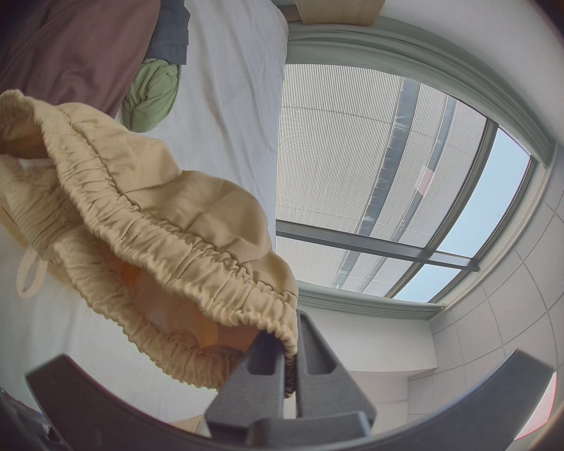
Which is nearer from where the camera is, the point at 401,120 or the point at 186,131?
the point at 186,131

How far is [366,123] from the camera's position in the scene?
0.947m

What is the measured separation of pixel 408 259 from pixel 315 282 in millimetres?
1098

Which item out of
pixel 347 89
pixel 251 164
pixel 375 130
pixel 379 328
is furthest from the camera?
pixel 379 328

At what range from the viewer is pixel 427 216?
1228mm

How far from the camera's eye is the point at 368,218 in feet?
4.611

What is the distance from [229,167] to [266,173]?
429 millimetres

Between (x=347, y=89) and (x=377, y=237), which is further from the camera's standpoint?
(x=377, y=237)

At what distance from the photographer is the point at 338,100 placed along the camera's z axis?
0.896 meters

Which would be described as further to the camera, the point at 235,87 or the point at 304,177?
the point at 304,177

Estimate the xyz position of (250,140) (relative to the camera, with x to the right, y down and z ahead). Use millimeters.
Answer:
(-131, -348, 624)

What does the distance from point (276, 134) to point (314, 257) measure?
4.061 ft

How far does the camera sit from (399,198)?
1209 millimetres

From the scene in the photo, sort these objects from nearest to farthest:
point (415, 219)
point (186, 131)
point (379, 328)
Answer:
point (186, 131), point (415, 219), point (379, 328)

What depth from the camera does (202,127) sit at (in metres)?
0.352

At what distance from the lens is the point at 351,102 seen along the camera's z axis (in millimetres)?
884

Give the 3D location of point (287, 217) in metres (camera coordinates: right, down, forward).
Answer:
(0.049, -0.081, 1.614)

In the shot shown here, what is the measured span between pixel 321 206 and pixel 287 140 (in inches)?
25.20

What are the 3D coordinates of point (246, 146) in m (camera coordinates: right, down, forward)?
(-0.141, -0.309, 0.604)

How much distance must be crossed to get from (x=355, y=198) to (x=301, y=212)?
1.657 ft

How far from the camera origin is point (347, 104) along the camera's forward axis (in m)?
0.899

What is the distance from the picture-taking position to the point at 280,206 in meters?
1.551

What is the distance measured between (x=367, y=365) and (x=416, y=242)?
160.3 centimetres
